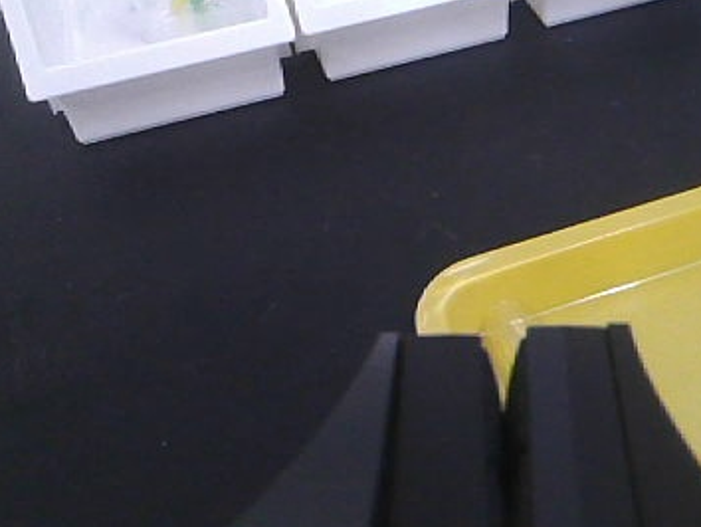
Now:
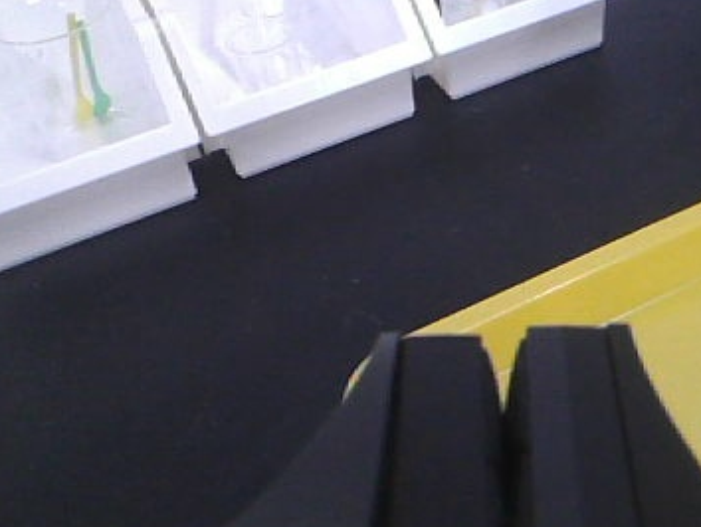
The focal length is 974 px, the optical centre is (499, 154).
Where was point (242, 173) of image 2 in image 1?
[331, 76]
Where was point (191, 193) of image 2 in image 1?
[279, 89]
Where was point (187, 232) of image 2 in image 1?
[272, 127]
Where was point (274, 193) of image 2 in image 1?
[361, 98]
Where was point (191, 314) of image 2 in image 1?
[271, 206]
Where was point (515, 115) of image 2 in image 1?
[608, 49]
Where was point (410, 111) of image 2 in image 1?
[503, 34]
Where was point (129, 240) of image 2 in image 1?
[216, 128]
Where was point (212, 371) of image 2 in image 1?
[288, 264]
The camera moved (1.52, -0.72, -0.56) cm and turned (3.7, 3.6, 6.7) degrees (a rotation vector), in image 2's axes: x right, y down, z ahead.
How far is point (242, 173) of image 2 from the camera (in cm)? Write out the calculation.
Match in image 1: (331, 76)
Lens distortion: small
With the camera's turn undone = (331, 76) rotated by (-3.7, -3.6, -6.7) degrees = (263, 162)
Disparity in x = 263 - 242 = 21 px
Pixels from centre = 263 - 499 = -236 px
Depth = (focal length * move right - pixels from centre * move ahead) / disparity = (974 * 1.52 - (-236) * (-0.56)) / 21 = (1480.48 - 132.16) / 21 = 1348.32 / 21 = 64.2 cm
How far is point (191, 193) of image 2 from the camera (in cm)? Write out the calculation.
Match in image 1: (279, 89)
Lens distortion: small
With the camera's turn undone = (279, 89) rotated by (-3.7, -3.6, -6.7) degrees = (212, 181)
Disparity in x = 212 - 191 = 21 px
Pixels from centre = 212 - 499 = -287 px
Depth = (focal length * move right - pixels from centre * move ahead) / disparity = (974 * 1.52 - (-287) * (-0.56)) / 21 = (1480.48 - 160.72) / 21 = 1319.76 / 21 = 62.8 cm
